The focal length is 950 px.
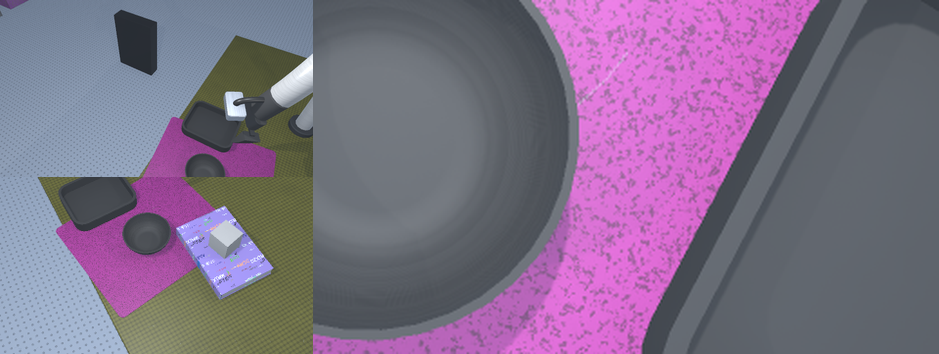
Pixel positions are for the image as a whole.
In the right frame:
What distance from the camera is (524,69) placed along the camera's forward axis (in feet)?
1.002

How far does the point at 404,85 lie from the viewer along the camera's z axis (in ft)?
1.031

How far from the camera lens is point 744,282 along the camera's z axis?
333 mm

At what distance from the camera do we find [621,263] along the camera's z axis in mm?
329

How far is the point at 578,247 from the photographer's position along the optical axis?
12.85 inches

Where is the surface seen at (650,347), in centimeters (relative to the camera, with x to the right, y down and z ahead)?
(0.8, 5.8, 31.6)

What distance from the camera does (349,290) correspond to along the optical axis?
11.63 inches

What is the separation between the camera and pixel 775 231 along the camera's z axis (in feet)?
1.103

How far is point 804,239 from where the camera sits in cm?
33.8

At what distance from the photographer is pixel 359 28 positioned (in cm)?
31.0
